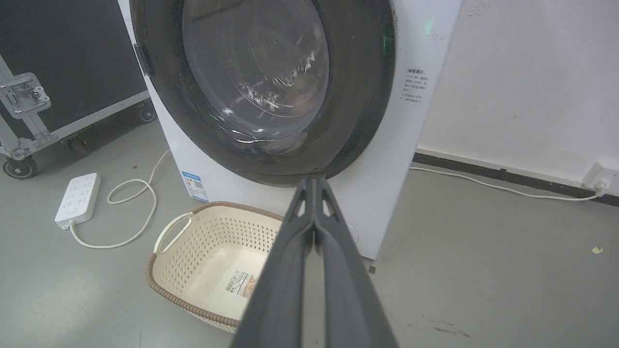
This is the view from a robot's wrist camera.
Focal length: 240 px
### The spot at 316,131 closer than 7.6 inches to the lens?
Nope

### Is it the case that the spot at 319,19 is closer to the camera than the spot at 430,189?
Yep

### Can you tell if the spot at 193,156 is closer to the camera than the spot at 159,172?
Yep

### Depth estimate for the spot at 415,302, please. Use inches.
Roughly 22.3 inches

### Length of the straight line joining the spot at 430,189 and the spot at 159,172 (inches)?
Roughly 40.1 inches

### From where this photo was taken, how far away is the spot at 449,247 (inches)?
Roughly 26.6 inches

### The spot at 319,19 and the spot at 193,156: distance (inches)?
Roughly 18.4 inches

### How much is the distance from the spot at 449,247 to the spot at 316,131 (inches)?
Roughly 21.3 inches

